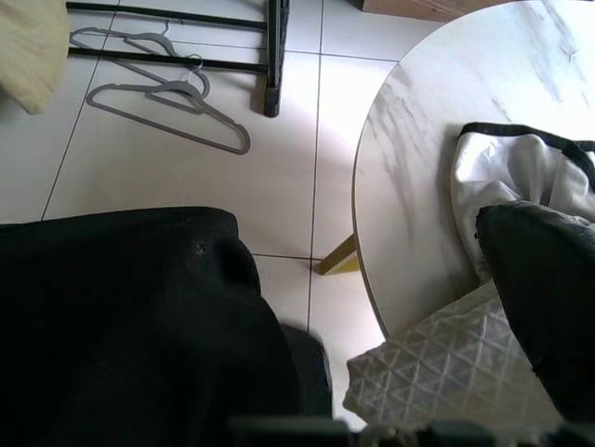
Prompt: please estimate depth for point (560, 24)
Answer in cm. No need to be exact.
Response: 42 centimetres.

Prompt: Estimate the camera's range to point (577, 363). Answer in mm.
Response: Maybe 71 millimetres.

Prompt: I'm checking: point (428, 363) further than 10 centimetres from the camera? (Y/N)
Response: Y

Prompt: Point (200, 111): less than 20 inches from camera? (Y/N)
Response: N

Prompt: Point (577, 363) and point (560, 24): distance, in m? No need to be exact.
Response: That's roughly 0.49 metres.

